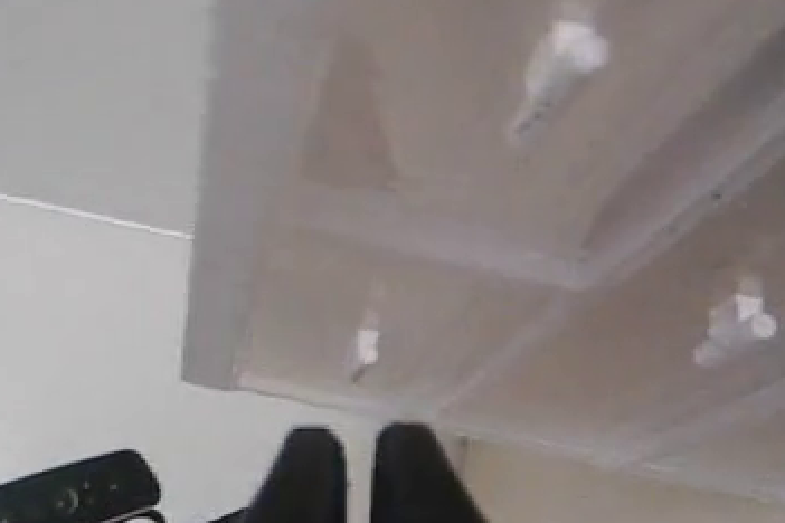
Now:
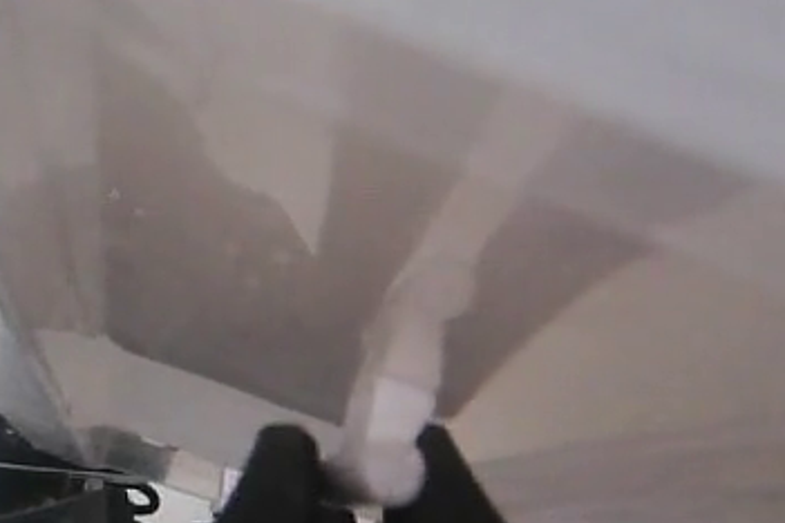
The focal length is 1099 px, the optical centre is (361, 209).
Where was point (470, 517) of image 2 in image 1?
on the gripper
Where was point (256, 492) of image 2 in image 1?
on the gripper
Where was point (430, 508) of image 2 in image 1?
on the gripper
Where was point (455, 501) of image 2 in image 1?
on the gripper
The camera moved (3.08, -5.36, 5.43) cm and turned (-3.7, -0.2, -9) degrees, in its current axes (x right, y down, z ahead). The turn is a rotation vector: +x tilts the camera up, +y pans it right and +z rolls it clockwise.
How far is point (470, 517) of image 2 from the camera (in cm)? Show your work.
Match in image 1: it moves with the camera, so can't triangulate
Estimated depth ≈ 9.5 cm
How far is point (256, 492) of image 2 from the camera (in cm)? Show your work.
Match in image 1: it moves with the camera, so can't triangulate
Estimated depth ≈ 9.9 cm
